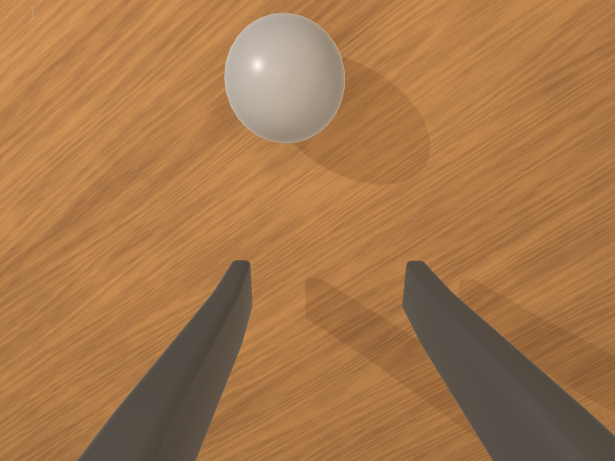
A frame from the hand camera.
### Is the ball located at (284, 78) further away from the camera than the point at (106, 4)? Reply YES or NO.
NO

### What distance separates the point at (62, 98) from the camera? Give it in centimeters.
14.9 cm

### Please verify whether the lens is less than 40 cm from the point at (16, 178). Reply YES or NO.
YES

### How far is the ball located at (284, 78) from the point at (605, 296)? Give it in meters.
0.201 m

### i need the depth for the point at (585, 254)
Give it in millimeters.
182 mm

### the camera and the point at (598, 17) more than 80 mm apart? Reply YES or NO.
YES

